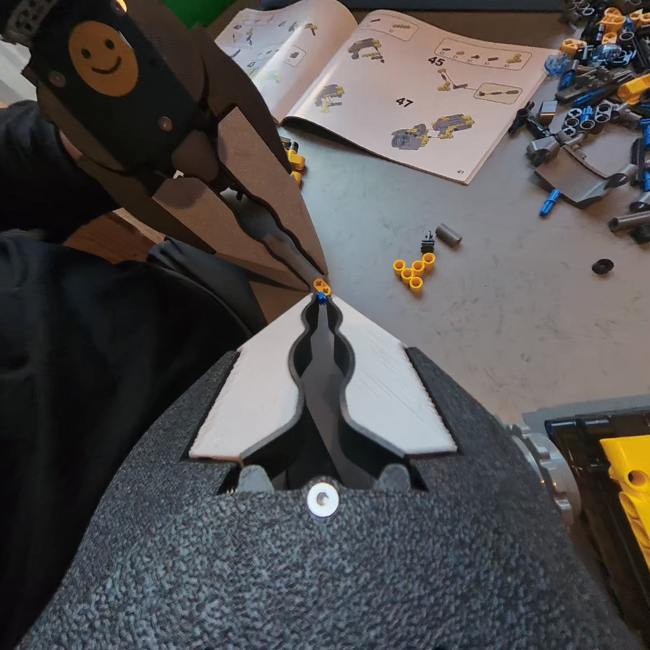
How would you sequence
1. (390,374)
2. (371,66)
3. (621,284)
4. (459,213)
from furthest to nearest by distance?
(371,66), (459,213), (621,284), (390,374)

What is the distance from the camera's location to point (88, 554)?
0.047 meters

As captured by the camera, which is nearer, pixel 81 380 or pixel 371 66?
pixel 81 380

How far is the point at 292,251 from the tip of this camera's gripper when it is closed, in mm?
75

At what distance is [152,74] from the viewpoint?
0.411ft

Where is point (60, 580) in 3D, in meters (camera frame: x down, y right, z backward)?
(0.127, -0.132, -0.135)

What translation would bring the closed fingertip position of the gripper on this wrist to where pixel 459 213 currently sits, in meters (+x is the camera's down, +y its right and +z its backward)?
(-0.060, 0.090, -0.029)

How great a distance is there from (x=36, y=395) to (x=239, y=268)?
0.703ft

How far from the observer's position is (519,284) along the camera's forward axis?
0.157m

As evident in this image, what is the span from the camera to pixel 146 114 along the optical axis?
0.130m

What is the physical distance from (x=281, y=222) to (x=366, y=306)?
7.4cm

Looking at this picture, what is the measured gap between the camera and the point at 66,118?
0.123 meters

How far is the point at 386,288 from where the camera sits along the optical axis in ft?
0.589

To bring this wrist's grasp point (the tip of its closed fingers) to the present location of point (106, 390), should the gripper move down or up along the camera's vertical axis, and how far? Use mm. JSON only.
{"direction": "down", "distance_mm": 54}

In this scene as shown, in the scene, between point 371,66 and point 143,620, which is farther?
point 371,66

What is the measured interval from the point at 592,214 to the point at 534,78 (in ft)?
0.389

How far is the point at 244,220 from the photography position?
0.767 ft

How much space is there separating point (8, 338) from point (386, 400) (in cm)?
21.6

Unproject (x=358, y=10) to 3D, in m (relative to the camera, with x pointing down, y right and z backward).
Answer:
(-0.321, 0.034, -0.278)

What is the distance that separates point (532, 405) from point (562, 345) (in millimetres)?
36

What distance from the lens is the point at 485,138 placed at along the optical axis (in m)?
0.192

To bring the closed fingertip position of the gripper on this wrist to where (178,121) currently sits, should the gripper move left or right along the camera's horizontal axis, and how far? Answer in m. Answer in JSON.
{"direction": "left", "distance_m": 0.071}

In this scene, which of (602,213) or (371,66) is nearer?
(602,213)

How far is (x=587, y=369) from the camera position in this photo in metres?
0.137

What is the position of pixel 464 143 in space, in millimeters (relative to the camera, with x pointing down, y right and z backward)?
(-130, 100, -195)

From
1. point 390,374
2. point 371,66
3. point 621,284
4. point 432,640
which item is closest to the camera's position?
point 432,640

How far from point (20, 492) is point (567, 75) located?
1.331ft
